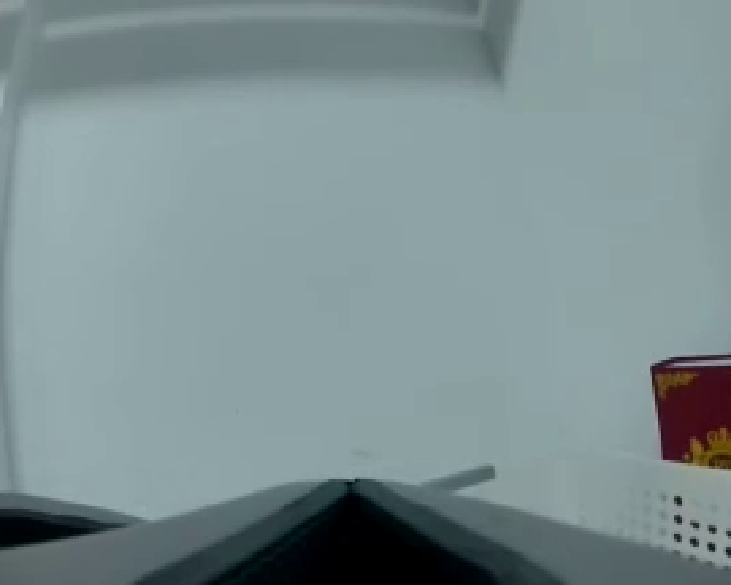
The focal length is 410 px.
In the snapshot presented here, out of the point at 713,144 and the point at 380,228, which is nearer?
the point at 713,144

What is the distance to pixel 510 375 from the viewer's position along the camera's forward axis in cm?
61.6

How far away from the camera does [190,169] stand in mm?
548

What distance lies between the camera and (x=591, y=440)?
57.0cm

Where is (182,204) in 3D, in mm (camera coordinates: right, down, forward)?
(-259, -125, 538)

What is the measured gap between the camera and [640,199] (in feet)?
1.490

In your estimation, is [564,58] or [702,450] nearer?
[702,450]

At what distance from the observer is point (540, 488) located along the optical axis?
345 millimetres

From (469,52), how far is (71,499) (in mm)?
976

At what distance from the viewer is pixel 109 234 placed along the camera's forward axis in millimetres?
509

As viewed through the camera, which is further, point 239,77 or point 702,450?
point 239,77

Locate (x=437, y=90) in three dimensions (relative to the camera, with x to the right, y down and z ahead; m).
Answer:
(0.127, -0.349, 0.659)

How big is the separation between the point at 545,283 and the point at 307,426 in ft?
1.450

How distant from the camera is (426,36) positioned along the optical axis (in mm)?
673

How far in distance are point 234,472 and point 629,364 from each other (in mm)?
549

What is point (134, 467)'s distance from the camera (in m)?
0.476

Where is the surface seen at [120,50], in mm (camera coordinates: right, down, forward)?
(-400, -398, 544)

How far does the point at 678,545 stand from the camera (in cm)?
24.6

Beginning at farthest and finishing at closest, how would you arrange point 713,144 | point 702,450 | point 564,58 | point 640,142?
point 564,58 → point 640,142 → point 713,144 → point 702,450

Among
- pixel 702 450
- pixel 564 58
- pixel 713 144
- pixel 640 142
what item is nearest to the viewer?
pixel 702 450

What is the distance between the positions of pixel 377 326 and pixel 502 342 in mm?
202

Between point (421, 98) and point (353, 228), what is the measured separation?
26.7 cm

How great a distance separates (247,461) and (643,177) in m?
0.627
